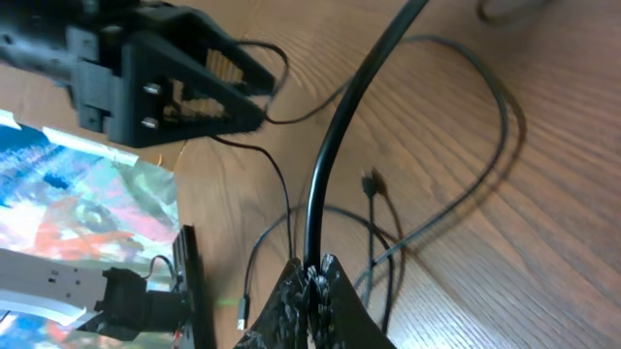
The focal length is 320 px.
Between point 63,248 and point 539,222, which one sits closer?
point 539,222

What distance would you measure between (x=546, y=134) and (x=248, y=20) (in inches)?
32.27

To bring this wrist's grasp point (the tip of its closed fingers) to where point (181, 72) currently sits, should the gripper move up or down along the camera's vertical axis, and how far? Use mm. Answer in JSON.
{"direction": "up", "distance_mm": 89}

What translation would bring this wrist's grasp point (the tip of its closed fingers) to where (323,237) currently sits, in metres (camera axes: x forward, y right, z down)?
(0.266, 0.018, 0.040)

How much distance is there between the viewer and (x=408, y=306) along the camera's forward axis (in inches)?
10.14

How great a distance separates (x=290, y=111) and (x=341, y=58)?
11.9 centimetres

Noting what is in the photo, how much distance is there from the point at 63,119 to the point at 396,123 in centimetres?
88.5

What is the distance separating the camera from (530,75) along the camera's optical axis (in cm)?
24.2

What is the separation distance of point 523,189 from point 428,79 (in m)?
0.147

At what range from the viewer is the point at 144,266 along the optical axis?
1.142 meters

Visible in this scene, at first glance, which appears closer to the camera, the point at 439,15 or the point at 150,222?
the point at 439,15

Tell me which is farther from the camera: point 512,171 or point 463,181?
point 463,181

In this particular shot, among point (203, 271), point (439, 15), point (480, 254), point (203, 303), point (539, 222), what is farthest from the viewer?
point (203, 271)

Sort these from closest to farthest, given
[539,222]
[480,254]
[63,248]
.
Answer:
1. [539,222]
2. [480,254]
3. [63,248]

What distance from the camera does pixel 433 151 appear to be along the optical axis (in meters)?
0.287

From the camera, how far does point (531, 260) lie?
204 millimetres

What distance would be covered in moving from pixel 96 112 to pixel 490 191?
0.879 feet

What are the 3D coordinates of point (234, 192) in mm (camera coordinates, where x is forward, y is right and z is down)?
(585, -136, 36)

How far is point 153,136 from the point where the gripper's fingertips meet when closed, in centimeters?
13.8

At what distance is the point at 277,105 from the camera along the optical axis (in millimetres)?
560

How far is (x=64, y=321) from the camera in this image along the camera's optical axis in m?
0.394

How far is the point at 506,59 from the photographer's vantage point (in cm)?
26.0

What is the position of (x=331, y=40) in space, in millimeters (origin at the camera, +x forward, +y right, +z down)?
(488, 37, -207)

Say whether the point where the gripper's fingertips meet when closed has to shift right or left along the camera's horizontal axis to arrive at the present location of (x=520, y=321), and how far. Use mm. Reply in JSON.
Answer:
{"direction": "right", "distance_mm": 135}

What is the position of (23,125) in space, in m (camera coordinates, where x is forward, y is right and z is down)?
(0.793, -0.722, -0.121)

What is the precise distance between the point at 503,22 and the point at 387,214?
198 mm

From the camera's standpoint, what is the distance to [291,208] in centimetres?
42.8
